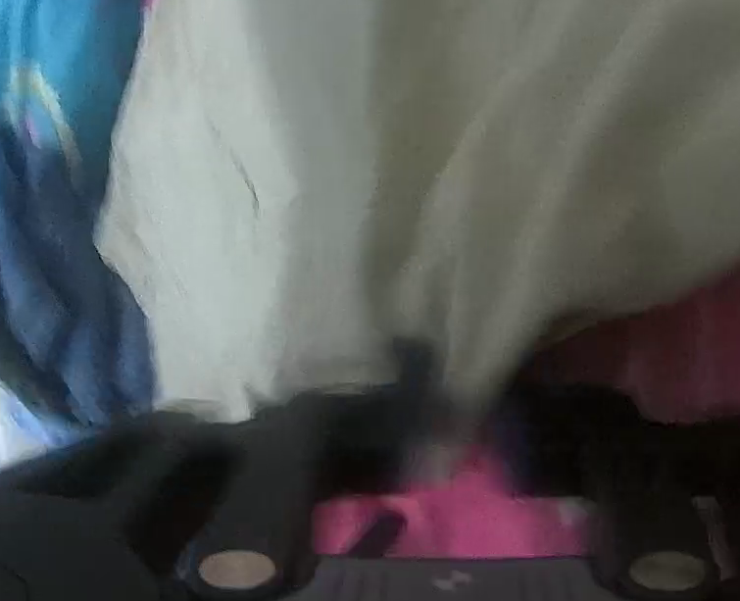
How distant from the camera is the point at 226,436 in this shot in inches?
3.50

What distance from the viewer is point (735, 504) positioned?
66 millimetres

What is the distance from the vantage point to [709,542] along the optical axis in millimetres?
61

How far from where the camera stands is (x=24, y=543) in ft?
0.20

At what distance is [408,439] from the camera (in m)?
0.10

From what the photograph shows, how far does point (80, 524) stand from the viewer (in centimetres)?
6.7

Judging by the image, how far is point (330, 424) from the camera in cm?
9.5

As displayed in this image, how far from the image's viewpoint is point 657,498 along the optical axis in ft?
0.23

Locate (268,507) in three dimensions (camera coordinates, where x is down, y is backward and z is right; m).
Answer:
(0.021, -0.073, -0.011)

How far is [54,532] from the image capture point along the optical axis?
2.55 inches

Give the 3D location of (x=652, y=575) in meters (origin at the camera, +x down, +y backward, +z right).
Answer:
(0.025, -0.058, 0.024)
